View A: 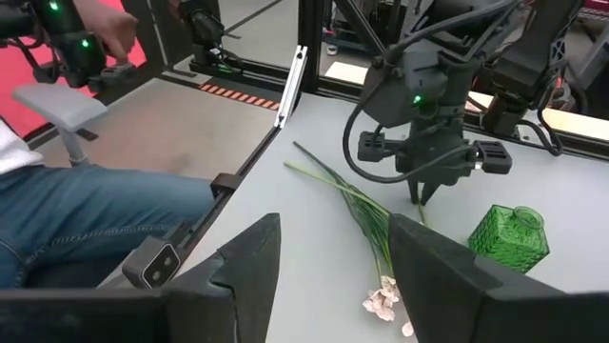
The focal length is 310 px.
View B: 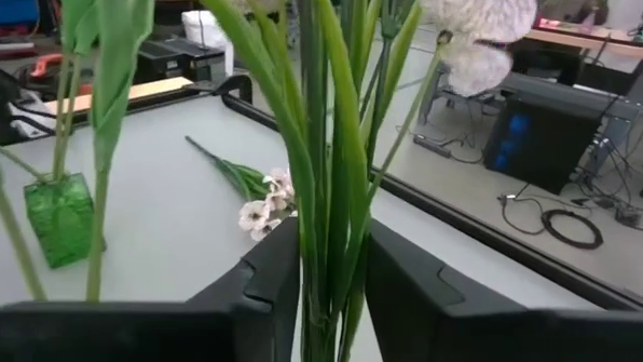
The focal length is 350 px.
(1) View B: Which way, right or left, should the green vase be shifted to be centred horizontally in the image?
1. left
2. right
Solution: 2.
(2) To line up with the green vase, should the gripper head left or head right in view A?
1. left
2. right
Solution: 2.
